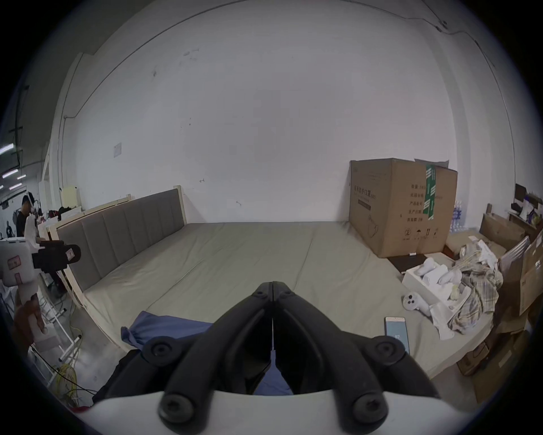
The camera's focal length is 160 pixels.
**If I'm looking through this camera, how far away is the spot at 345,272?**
It's about 61.8 cm away.

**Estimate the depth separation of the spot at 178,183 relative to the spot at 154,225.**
Around 34.1 cm deeper.

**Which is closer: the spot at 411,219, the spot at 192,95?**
It looks like the spot at 411,219 is nearer.

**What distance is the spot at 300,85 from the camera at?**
About 98.2 cm from the camera.

